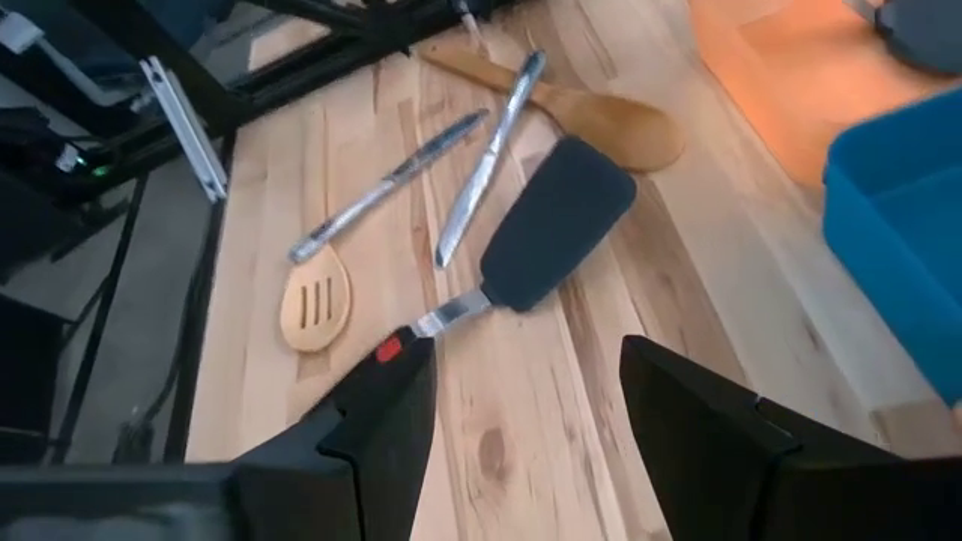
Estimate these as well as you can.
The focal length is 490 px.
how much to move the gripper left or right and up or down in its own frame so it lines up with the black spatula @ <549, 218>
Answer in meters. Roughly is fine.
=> 0.03 m to the right, 0.03 m down
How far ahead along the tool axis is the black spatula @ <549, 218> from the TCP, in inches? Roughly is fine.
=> about 9 in
